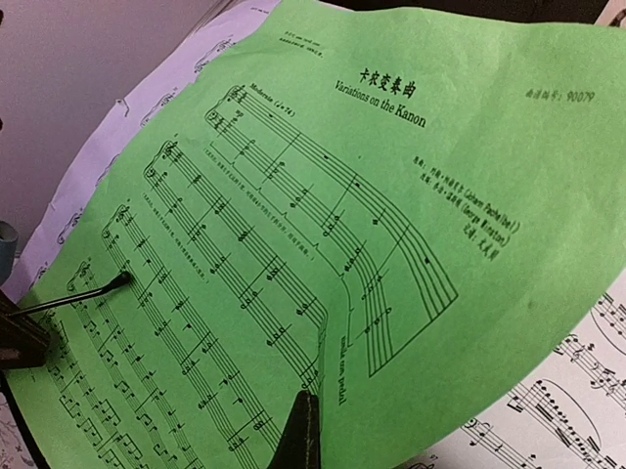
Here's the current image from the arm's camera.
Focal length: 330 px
Query: between point column 268, row 191 and point column 309, row 373 which is further from camera
A: point column 268, row 191
B: point column 309, row 373
Result: A
Query: As seen in the photo, which lies farther from the camera: point column 124, row 156 or point column 461, row 84?
A: point column 461, row 84
B: point column 124, row 156
Result: B
Query: Report the depth value at point column 190, row 263.
A: 8.1 in
B: 5.2 in
Result: B
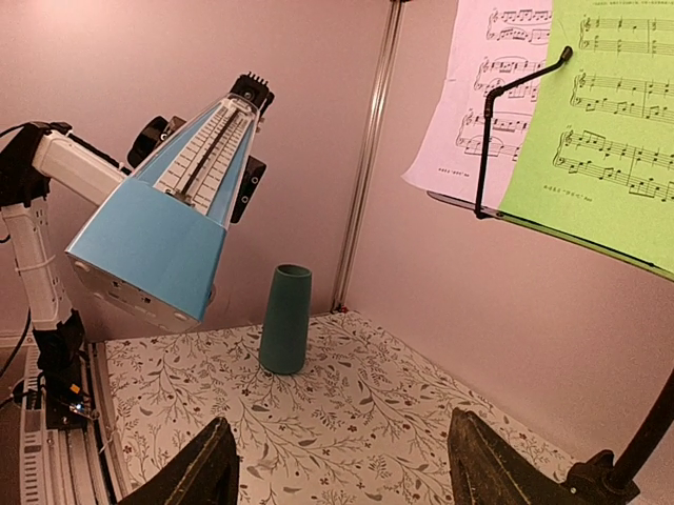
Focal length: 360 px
Query: between point column 100, row 356 and point column 480, row 480 which is further from camera
A: point column 100, row 356
B: point column 480, row 480
Result: A
Query: As seen in the photo, which lies farther from the camera: point column 401, row 315 or point column 233, row 157?
A: point column 401, row 315
B: point column 233, row 157
Result: A
Query: Report the depth value at point column 92, row 433.
A: 16.4 in
B: 31.6 in
C: 4.4 in
D: 8.5 in
Result: A
